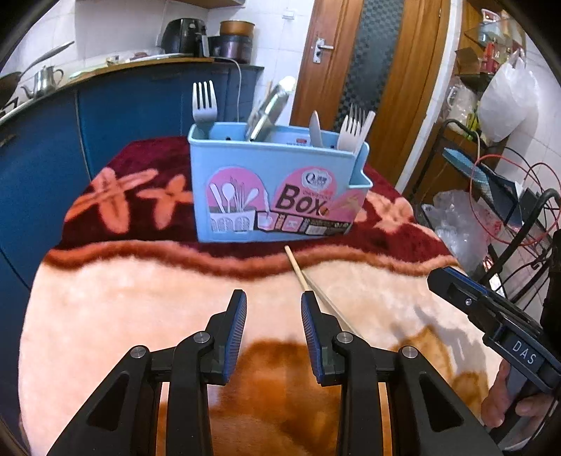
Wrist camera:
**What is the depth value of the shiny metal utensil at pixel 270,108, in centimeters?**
18.1 centimeters.

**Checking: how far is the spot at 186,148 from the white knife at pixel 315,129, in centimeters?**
Roughly 28.1 centimeters in a straight line.

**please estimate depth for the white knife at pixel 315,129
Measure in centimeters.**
I'd say 18.9 centimeters.

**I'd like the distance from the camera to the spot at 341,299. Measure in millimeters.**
Roughly 187 millimeters from the viewpoint.

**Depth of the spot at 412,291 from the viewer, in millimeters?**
Depth: 204 millimeters.

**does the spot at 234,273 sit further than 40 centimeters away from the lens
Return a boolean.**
false

